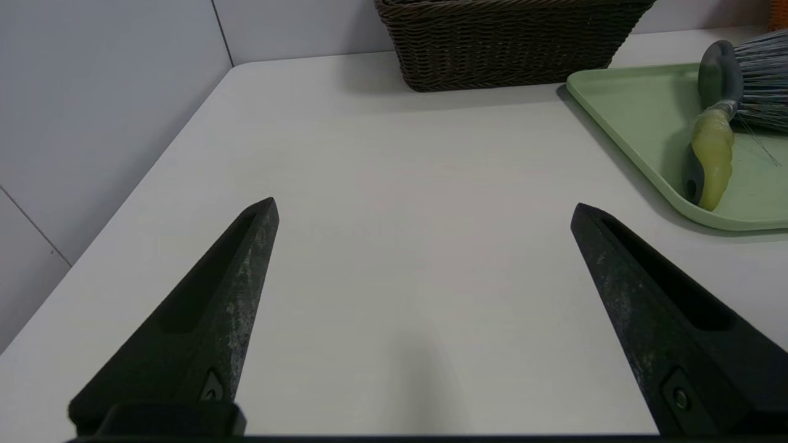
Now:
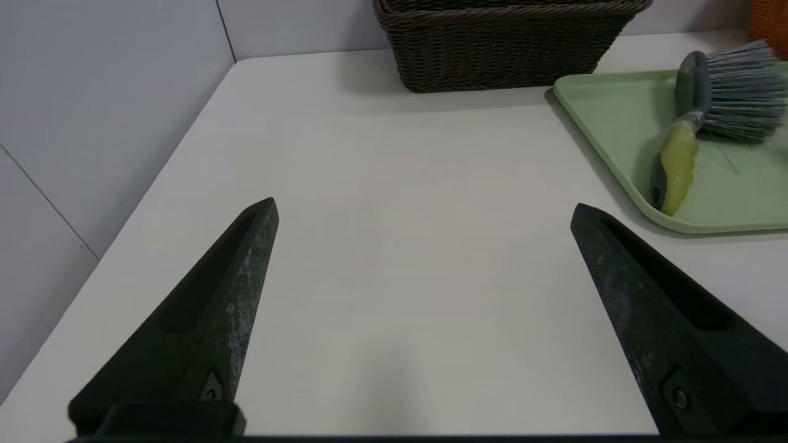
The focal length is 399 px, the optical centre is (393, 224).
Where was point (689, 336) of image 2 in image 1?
on the gripper
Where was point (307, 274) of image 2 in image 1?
[300, 281]
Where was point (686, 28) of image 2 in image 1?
[700, 25]
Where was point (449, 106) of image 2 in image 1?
[455, 104]
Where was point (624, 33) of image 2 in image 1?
[638, 28]
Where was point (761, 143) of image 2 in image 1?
out of view
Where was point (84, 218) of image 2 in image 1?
[55, 221]
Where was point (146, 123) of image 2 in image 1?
[133, 123]
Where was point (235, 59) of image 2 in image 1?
[232, 64]
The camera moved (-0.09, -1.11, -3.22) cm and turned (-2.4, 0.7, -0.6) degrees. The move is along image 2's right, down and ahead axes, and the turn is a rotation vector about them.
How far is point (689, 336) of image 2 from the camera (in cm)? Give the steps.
In image 1: it moves with the camera, so can't triangulate
Depth by eye ≈ 7.2 cm
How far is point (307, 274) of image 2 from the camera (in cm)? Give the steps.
In image 1: (300, 281)
Lens distortion: small
Corrected for the turn = (300, 281) rotated by (2.4, -0.7, 0.6) degrees = (295, 263)
Disparity in x = 295 - 307 = -12 px
Pixels from centre = 295 - 393 = -98 px
Depth = (focal length × move right - pixels from centre × move ahead) / disparity = (399 × (-0.09) - (-98) × (-3.22)) / (-12) = (-35.91 - 315.56) / (-12) = -351.47 / (-12) = 29.3 cm
